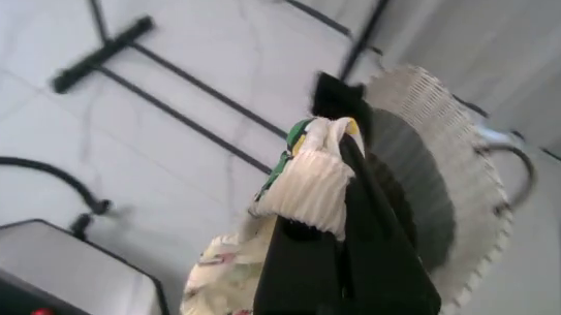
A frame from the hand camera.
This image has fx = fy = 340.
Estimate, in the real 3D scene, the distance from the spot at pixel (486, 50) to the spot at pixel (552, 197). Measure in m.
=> It comes to 0.646m.
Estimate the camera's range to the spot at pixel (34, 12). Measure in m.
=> 1.122m.
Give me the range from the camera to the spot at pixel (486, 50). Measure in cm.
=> That's 117.3cm.
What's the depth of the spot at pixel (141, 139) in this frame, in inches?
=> 39.3in from the camera.
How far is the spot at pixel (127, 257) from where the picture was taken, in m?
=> The spot at pixel (127, 257) sits about 0.851m away.
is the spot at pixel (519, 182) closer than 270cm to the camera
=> yes
